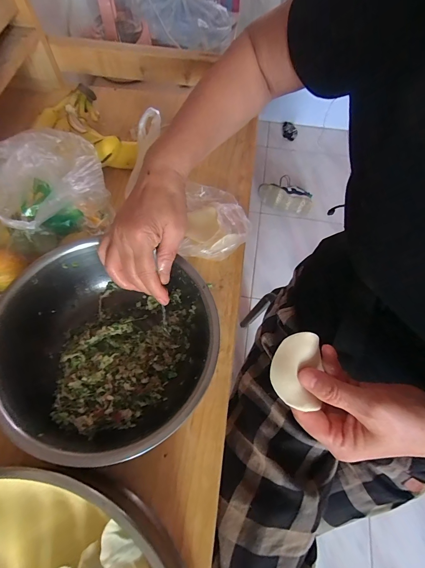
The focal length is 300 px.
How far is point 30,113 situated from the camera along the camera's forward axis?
57.6 centimetres

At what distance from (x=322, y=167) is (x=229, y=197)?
1155 millimetres

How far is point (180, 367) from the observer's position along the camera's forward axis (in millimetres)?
356

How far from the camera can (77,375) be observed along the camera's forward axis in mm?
310

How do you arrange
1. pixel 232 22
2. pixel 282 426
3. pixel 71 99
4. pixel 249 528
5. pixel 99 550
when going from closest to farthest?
pixel 99 550 → pixel 249 528 → pixel 282 426 → pixel 71 99 → pixel 232 22

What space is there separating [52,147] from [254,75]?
0.863ft

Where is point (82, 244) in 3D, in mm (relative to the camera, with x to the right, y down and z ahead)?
(-147, -45, 338)

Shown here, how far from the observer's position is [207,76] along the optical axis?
0.33 metres

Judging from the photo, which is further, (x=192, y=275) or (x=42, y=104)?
(x=42, y=104)

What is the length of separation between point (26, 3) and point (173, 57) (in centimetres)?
23.7

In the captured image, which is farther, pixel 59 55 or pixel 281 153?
pixel 281 153

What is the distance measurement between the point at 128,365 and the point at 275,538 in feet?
0.84

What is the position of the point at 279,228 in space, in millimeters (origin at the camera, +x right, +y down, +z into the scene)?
(287, -239, 1278)

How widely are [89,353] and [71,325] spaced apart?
61 mm

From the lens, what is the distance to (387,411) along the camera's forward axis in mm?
219

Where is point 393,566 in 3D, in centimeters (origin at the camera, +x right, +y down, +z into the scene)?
(50.6, 78.9, 83.4)

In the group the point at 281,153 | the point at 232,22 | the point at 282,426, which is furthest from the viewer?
the point at 281,153

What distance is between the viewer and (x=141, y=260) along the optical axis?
0.29 meters

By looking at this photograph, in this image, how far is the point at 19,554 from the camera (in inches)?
11.28

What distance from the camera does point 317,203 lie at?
51.35 inches

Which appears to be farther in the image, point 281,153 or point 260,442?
point 281,153

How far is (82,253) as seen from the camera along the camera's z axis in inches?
13.49

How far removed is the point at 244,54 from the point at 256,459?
47.2cm
